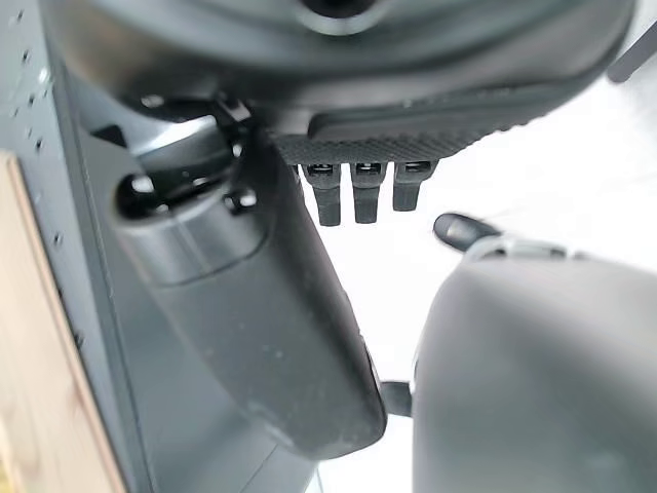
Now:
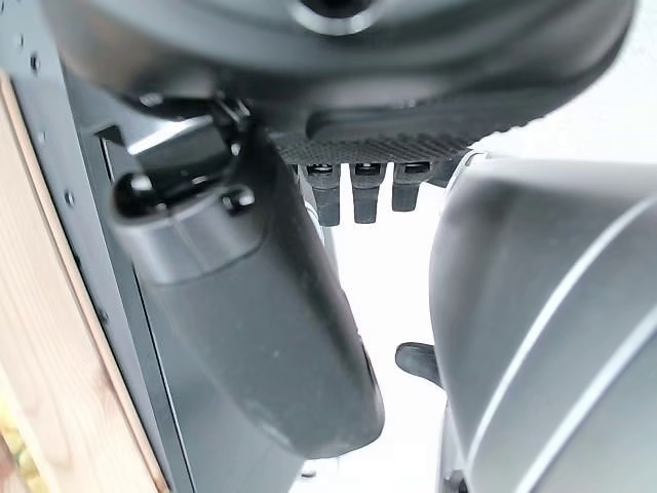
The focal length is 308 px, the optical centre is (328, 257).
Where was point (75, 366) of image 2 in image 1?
[50, 382]
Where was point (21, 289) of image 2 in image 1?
[11, 311]
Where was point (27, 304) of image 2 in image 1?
[14, 325]
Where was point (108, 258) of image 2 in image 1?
[87, 284]
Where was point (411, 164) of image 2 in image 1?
on the gripper
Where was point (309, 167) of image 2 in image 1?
on the gripper
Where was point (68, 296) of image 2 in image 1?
[50, 318]
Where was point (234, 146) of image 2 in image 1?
on the gripper
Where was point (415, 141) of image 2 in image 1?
on the gripper
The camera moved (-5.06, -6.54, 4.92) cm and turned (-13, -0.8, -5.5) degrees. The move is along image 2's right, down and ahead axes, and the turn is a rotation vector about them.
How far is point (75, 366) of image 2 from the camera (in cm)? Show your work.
Same point in image 1: (50, 382)
Lens distortion: small
Corrected for the turn = (50, 382) rotated by (13, 0.8, 5.5) degrees = (65, 281)
Shift in y = 281 − 366 = -85 px
Pixels from centre = 281 − 257 = 24 px
Depth = (focal length × move down − pixels from centre × move ahead) / shift = (308 × (-6.54) − 24 × 4.92) / (-85) = (-2014.32 − 118.08) / (-85) = -2132.4 / (-85) = 25.1 cm
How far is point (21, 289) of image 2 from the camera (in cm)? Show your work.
Same point in image 1: (11, 311)
Lens distortion: small
Corrected for the turn = (11, 311) rotated by (13, 0.8, 5.5) degrees = (20, 211)
Shift in y = 211 − 289 = -78 px
Pixels from centre = 211 − 257 = -46 px
Depth = (focal length × move down − pixels from centre × move ahead) / shift = (308 × (-6.54) − (-46) × 4.92) / (-78) = (-2014.32 − (-226.32)) / (-78) = -1788 / (-78) = 22.9 cm
